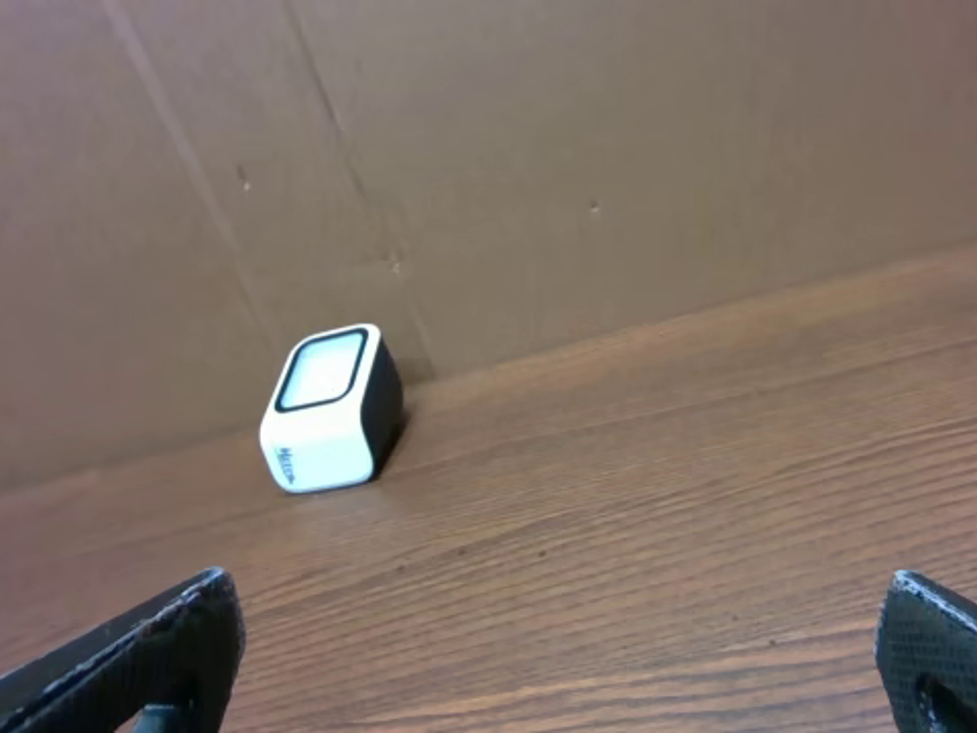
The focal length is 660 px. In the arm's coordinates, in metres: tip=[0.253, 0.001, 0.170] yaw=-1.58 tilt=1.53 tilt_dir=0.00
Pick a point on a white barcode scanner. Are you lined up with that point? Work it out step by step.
White barcode scanner: at (332, 418)
Going straight down, the gripper lands: below the picture
Gap right in the picture ≈ -0.215 m
Gap up in the picture ≈ 0.356 m
Picture right, in the arm's axes = (cos(yaw), sin(yaw)) = (cos(-1.58), sin(-1.58)) = (-0.009, -1.000)
Picture up, in the arm's axes = (-sin(yaw), cos(yaw)) = (1.000, -0.009)
Move = gap right × picture right + gap up × picture up = -0.215 × (-0.009, -1.000) + 0.356 × (1.000, -0.009) = (0.358, 0.212) m
Target = tip + move = (0.253, 0.001) + (0.358, 0.212) = (0.611, 0.213) m
Length of the move = √(0.358² + 0.212²) = 0.416 m
Lined up (within 0.02 m)? 0.416 ≥ 0.02, so no
